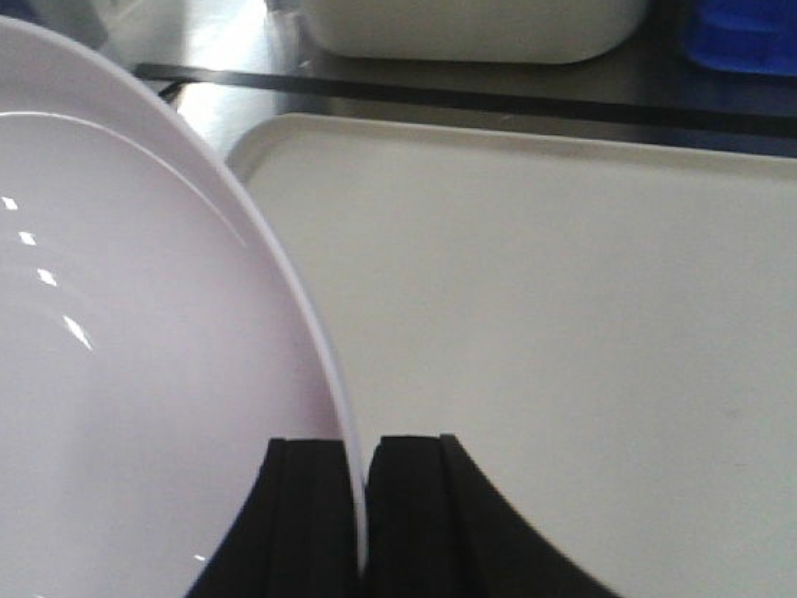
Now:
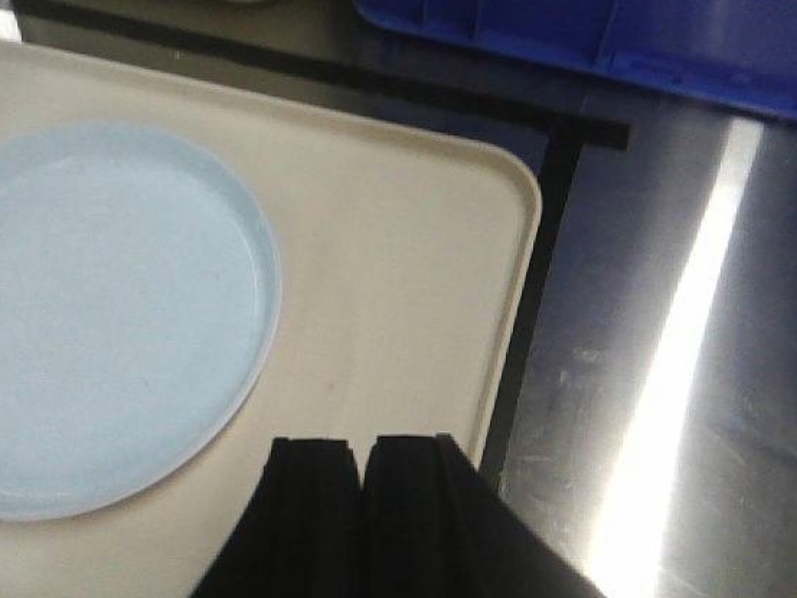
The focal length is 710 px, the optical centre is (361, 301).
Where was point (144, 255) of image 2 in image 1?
[520, 296]
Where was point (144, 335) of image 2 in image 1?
[537, 369]
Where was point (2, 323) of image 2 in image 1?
[397, 361]
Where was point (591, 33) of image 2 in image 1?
out of view
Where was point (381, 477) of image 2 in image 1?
on the gripper
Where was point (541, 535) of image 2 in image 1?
out of view
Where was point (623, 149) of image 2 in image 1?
out of view
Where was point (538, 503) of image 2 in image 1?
out of view
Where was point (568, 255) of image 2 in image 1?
out of view
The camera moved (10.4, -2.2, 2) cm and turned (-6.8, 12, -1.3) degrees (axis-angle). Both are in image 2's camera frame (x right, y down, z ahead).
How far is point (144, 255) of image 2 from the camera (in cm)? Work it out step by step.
Match in image 1: (520, 296)
Lens distortion: small
Without the rotation = (520, 296) rotated by (6.8, -12, 1.3) degrees = (370, 214)
Parallax in x = 370 - 144 = 226 px
Pixels from centre = 370 - 361 = 9 px
Depth = (focal length * move right - pixels from centre * move ahead) / parallax = (710 * 10.4 - 9 * 2) / 226 = (7384 - 18) / 226 = 7366 / 226 = 32.6 cm
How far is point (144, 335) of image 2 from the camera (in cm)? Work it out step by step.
Match in image 1: (537, 369)
Lens distortion: small
Without the rotation = (537, 369) rotated by (6.8, -12, 1.3) degrees = (384, 286)
Parallax in x = 384 - 144 = 240 px
Pixels from centre = 384 - 361 = 23 px
Depth = (focal length * move right - pixels from centre * move ahead) / parallax = (710 * 10.4 - 23 * 2) / 240 = (7384 - 46) / 240 = 7338 / 240 = 30.6 cm
